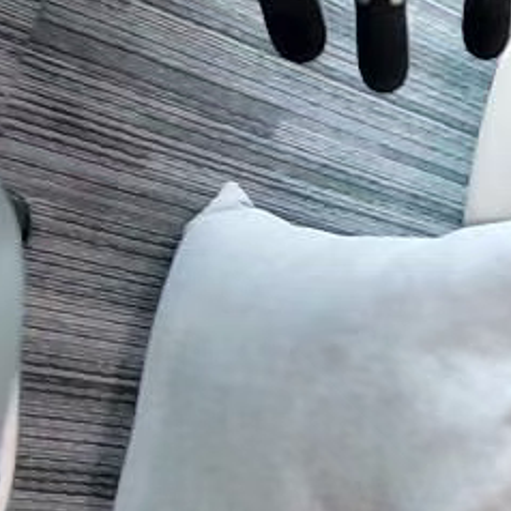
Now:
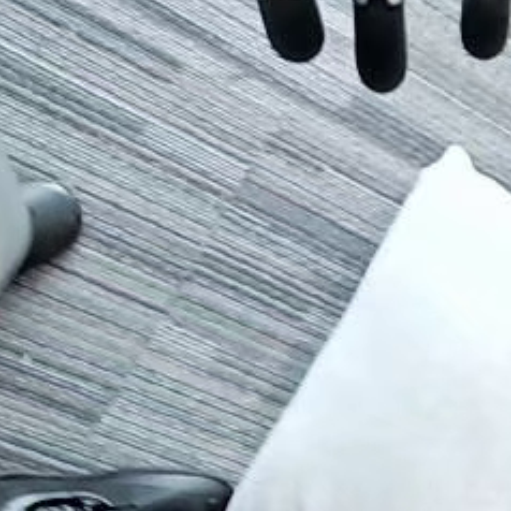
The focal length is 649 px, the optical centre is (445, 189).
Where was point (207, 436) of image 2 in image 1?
[60, 298]
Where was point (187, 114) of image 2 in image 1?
out of view
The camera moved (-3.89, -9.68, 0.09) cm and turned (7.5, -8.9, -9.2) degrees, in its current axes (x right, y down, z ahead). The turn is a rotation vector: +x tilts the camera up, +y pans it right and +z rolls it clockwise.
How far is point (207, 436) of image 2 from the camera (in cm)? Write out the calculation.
Same point in image 1: (60, 298)
Lens distortion: small
Corrected for the turn = (60, 298) rotated by (-7.5, 8.9, 9.2) degrees = (160, 323)
Shift in y = 323 − 436 = -113 px
Pixels from centre = 323 − 189 = 134 px
Depth = (focal length × move down − pixels from centre × move ahead) / shift = (649 × (-9.68) − 134 × 0.09) / (-113) = (-6282.32 − 12.06) / (-113) = -6294.38 / (-113) = 55.7 cm
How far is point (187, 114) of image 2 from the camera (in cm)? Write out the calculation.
Same point in image 1: out of view, so can't triangulate
Estimated depth ≈ 57.8 cm
